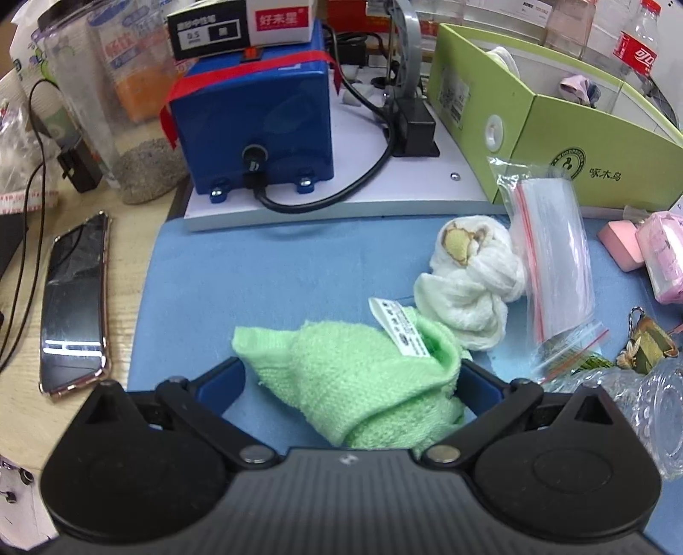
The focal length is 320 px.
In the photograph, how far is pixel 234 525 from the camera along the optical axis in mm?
38

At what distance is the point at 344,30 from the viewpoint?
334 mm

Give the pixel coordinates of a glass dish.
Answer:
[645, 410]

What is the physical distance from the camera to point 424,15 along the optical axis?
216mm

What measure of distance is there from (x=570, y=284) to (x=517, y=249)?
0.157 ft

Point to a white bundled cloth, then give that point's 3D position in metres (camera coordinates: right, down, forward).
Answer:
[474, 278], at (0.061, -0.003, 0.149)

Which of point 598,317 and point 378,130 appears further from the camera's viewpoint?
point 378,130

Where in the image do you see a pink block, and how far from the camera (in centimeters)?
[619,243], 19.1 centimeters

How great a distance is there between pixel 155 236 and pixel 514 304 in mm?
262

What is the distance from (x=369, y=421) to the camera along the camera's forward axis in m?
0.100

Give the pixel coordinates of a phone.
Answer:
[73, 303]

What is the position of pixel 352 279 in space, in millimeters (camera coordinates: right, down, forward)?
(1, -3, 187)

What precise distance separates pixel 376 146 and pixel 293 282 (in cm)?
12.8

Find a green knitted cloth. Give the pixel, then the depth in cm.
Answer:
(359, 376), 10.4 cm

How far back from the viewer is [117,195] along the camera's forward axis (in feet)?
0.740

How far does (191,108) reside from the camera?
14.5 cm

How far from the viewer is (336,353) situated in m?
0.114

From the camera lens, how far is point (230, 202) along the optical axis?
0.654 feet

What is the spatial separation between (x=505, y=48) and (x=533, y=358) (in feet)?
0.941

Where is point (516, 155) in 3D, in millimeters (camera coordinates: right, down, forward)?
(101, -79, 165)

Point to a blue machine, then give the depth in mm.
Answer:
(252, 115), 160 mm

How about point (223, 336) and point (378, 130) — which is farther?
point (378, 130)

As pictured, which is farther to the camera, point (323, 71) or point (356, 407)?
point (323, 71)
